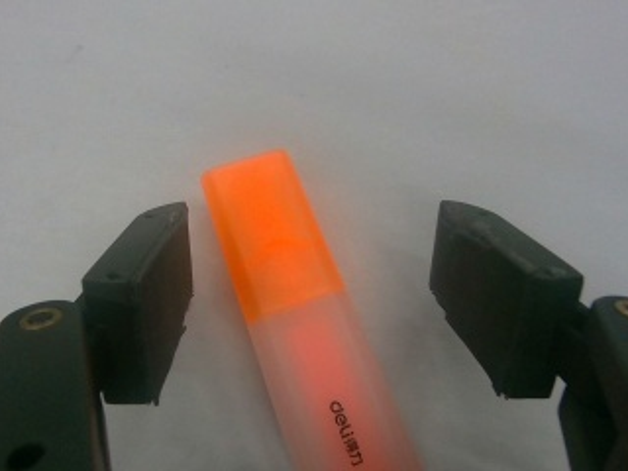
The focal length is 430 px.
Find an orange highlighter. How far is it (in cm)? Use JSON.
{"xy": [273, 236], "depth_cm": 10.0}
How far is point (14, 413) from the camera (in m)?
0.05
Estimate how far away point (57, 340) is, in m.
0.06
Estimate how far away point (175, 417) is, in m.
0.10
